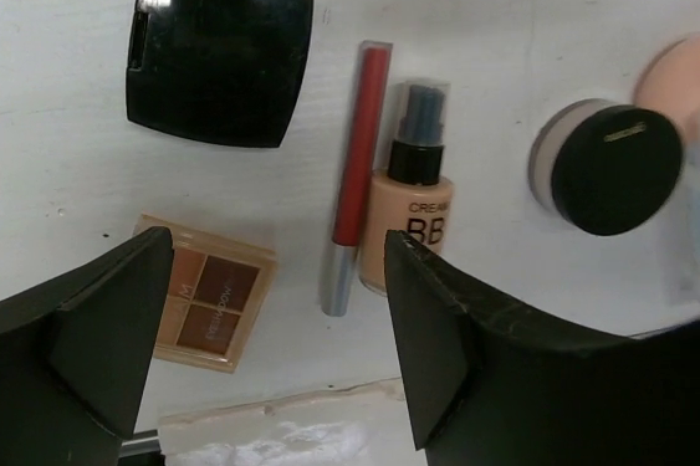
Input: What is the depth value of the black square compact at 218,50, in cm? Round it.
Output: Looks like 18 cm.
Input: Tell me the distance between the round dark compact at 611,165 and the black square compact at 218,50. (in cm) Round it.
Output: About 18 cm, straight-line.
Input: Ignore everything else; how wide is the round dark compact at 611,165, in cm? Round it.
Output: Approximately 7 cm.
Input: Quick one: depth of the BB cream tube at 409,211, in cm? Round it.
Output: Around 21 cm.
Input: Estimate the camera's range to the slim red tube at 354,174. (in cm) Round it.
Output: Depth: 22 cm.
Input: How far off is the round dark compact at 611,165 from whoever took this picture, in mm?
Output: Looks like 221 mm.
